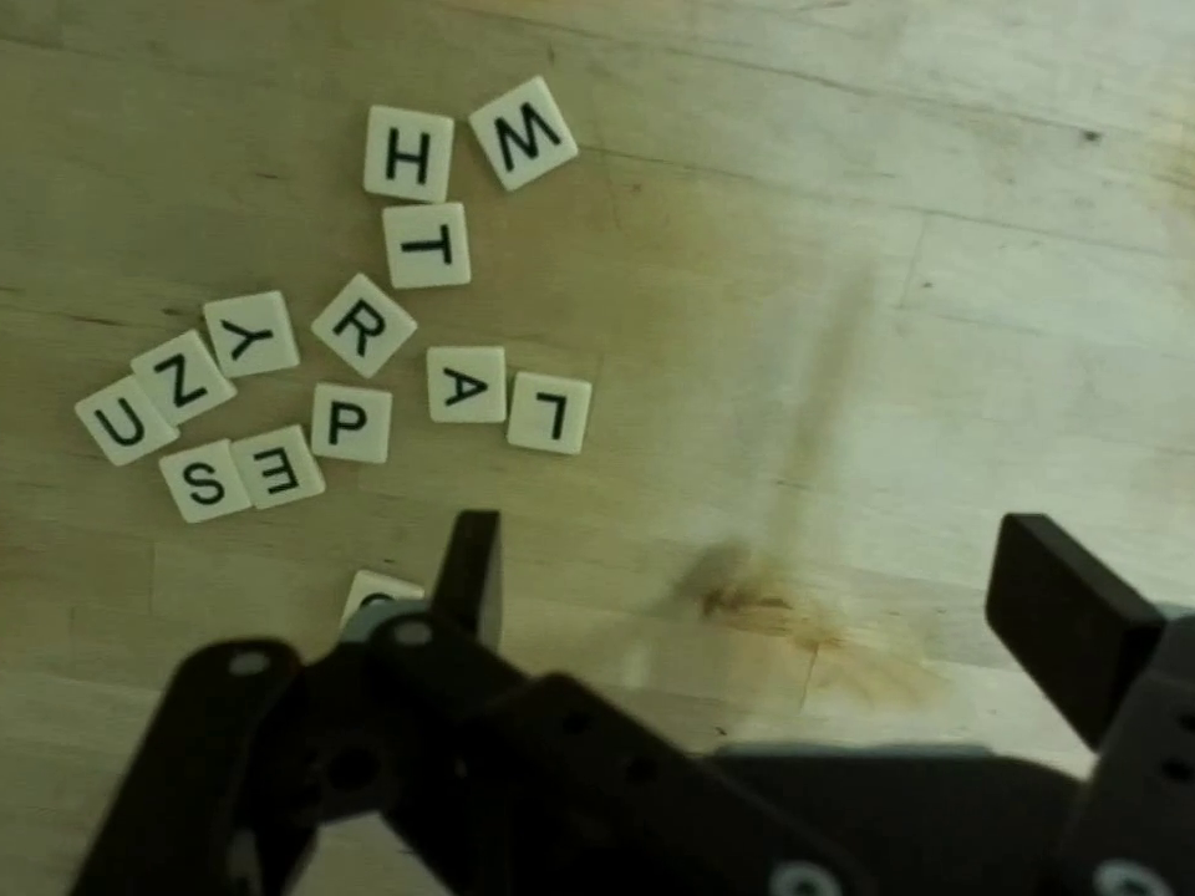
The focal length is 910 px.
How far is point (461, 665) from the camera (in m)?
0.108
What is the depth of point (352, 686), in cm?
11.2
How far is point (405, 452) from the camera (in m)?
0.233
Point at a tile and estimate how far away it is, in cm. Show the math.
Pixel: (361, 325)
Edge pixels: (334, 300), (394, 353)
Apparent span = √((394 − 334)² + (353 − 300)²) = 80 px
Real span ≈ 1.9 cm
Depth = focal length × real span / apparent span = 910 × 1.9 / 80 = 21.6 cm
